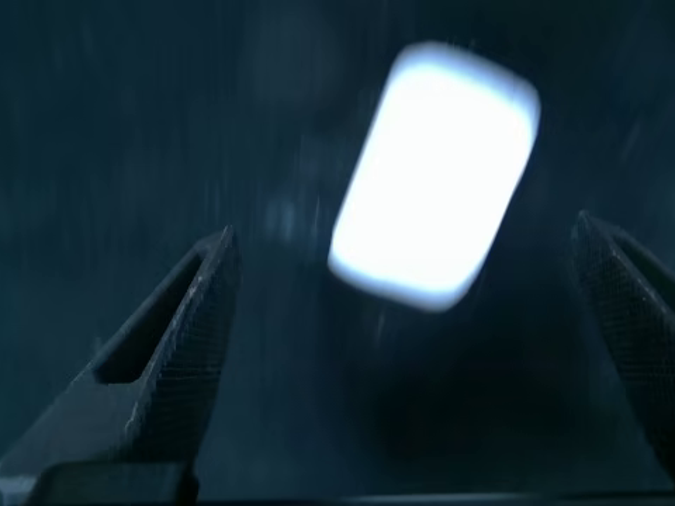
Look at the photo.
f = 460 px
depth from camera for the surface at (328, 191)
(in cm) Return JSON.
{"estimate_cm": 19.4}

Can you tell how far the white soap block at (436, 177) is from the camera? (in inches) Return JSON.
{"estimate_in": 6.8}

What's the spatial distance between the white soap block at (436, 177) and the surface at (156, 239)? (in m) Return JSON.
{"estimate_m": 0.121}

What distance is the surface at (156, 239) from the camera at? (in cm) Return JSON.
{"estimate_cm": 20.0}

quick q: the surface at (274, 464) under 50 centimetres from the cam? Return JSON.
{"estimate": true}

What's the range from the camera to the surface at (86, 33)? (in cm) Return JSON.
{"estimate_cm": 18.3}

